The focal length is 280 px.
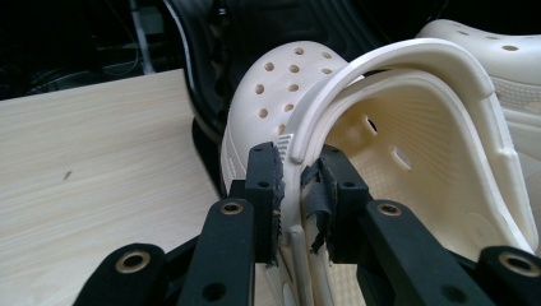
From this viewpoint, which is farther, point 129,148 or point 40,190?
point 129,148

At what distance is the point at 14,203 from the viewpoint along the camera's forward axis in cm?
30.8

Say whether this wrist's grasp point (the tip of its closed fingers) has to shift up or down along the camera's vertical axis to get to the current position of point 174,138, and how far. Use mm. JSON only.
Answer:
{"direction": "up", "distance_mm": 29}

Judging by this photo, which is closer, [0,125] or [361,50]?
[361,50]

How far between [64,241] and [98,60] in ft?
5.514

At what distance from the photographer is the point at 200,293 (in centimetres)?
4.8

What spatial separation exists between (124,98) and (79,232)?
0.258 m

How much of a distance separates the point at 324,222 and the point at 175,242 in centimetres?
24.8

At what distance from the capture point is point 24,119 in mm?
414

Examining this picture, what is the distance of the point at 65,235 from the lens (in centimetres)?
28.5

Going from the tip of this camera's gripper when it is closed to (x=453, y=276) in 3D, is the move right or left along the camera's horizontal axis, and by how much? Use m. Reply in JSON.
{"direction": "right", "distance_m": 0.024}

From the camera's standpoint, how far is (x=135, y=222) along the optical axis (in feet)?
0.988

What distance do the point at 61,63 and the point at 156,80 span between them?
4.996 ft

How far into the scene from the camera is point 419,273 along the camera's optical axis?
0.051 m

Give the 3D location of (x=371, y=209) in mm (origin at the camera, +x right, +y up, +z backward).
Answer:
(26, -15, -71)

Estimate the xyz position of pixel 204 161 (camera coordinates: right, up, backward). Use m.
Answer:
(-0.085, -0.010, -0.359)

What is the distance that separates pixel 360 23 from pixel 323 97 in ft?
0.943

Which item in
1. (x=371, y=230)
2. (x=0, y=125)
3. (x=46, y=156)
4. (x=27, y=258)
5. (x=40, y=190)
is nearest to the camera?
(x=371, y=230)

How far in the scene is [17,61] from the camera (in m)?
1.469

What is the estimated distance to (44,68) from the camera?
1.608 metres

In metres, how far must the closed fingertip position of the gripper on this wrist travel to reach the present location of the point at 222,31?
0.131

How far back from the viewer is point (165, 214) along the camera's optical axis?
1.019 ft

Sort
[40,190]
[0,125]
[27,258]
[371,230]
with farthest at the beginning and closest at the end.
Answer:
[0,125], [40,190], [27,258], [371,230]

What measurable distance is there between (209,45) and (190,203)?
178 mm

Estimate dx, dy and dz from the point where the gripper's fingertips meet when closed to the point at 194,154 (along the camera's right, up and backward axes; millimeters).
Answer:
(-115, 5, -269)

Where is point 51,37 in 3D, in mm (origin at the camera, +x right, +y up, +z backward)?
(-1188, 628, -1490)

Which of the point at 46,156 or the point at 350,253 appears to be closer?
the point at 350,253
